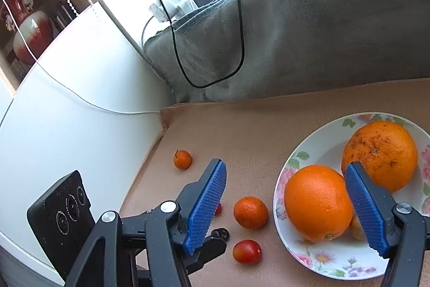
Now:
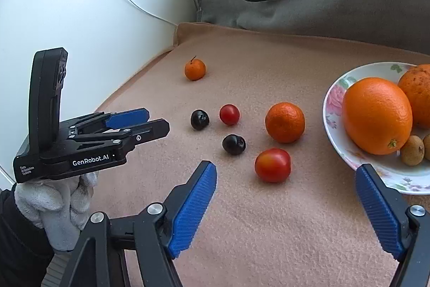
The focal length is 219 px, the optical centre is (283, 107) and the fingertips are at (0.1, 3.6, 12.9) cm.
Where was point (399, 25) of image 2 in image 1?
[344, 65]
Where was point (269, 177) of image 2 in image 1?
[245, 262]
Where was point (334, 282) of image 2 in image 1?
out of view
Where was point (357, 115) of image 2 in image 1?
[294, 213]
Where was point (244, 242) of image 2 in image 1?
out of view
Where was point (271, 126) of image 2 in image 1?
[239, 221]
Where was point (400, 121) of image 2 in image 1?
[333, 214]
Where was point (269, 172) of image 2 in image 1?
[243, 259]
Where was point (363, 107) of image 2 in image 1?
[298, 205]
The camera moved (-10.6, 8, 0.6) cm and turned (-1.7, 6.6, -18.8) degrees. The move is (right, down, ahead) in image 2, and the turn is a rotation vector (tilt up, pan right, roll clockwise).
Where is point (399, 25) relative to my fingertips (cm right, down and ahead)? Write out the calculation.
Same point in image 1: (344, 65)
Lens distortion: too large to triangulate
Depth by eye ~ 26.6 cm
Right of the camera ~ 16.6 cm
Down from the camera ~ -11.9 cm
Offset = (right, down, depth) - fingertips = (16.6, -11.9, 26.6) - (0.1, 3.6, 12.9) = (16.5, -15.5, 13.7) cm
Between the fingers? no
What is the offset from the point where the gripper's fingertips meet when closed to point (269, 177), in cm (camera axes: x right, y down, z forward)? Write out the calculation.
Same point in image 1: (245, 262)
Lens distortion: too large to triangulate
Depth by eye ~ 18.6 cm
Right of the camera ~ -1.2 cm
Down from the camera ~ 6.1 cm
Offset = (right, down, depth) - fingertips = (-1.2, 6.1, 18.6) - (0.1, 3.6, 12.9) = (-1.3, 2.5, 5.7) cm
Between the fingers? no
